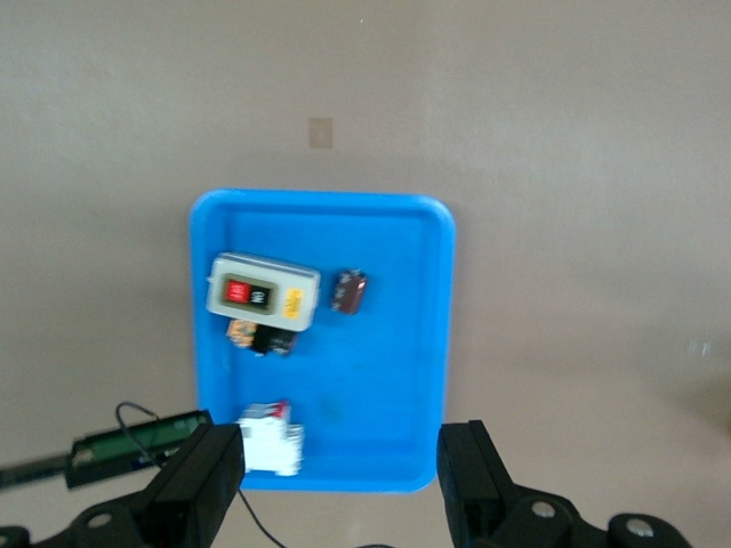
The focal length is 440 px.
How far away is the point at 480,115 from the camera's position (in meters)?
0.44

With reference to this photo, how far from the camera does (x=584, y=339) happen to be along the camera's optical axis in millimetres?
490

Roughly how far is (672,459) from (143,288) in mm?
641

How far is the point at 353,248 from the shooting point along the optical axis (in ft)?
1.54

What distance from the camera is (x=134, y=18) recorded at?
420 mm

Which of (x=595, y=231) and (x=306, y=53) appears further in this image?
(x=595, y=231)

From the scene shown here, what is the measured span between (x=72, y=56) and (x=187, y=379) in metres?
0.35

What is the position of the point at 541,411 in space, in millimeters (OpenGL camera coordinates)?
(200, -153, -509)

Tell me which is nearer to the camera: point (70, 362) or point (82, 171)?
point (82, 171)

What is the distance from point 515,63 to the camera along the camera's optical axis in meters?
0.43

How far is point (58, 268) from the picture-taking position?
0.47 m

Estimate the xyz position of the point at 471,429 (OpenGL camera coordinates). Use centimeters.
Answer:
(3.1, -4.6, -13.5)

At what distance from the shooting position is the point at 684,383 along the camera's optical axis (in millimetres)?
502

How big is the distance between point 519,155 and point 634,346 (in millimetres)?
252

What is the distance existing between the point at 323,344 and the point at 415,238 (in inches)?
6.06

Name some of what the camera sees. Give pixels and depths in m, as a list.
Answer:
- blue tray (423, 341): 0.487 m

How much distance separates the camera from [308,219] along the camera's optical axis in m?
0.46

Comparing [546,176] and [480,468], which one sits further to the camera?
[546,176]
